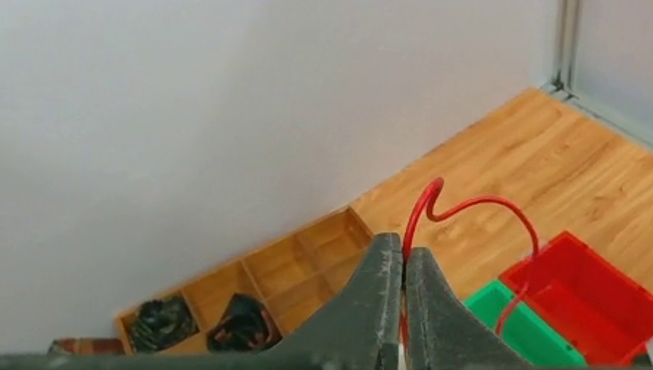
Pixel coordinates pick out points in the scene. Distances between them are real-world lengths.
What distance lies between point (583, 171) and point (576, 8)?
296mm

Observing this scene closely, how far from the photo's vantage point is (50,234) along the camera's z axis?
73.8 cm

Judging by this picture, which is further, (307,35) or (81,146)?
(307,35)

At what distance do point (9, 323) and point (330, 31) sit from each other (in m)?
0.509

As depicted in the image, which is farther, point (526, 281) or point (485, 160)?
point (485, 160)

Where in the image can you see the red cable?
(485,199)

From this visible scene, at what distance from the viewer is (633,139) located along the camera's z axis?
3.339 feet

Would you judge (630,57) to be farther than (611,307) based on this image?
Yes

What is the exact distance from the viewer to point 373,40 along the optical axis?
855mm

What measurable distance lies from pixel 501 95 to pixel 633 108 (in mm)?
232

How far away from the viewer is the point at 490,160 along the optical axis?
3.312 ft

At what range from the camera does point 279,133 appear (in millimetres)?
848

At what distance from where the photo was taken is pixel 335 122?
891 millimetres

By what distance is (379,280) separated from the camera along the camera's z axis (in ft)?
0.370

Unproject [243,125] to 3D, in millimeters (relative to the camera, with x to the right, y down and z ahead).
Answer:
(-101, -75, 808)

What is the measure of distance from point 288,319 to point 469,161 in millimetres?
393

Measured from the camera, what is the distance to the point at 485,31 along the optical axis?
0.975m

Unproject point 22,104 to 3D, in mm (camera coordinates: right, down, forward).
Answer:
(-290, -78, 646)
